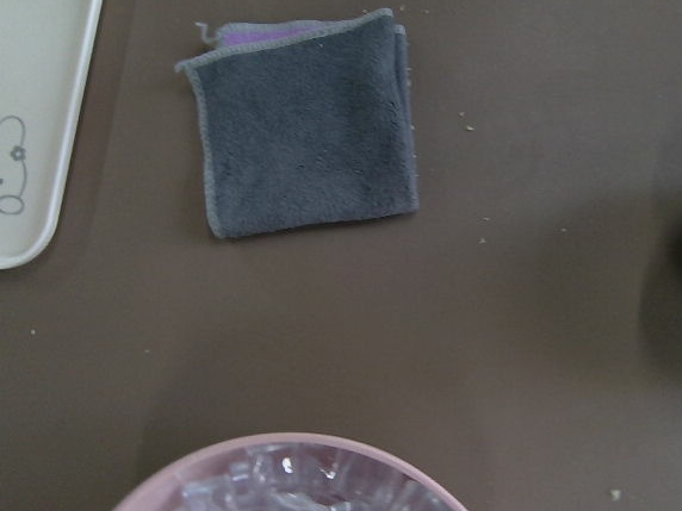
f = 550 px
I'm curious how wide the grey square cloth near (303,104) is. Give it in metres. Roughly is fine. Roughly 0.13 m.
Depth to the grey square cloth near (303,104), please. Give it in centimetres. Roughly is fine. Roughly 33 cm.
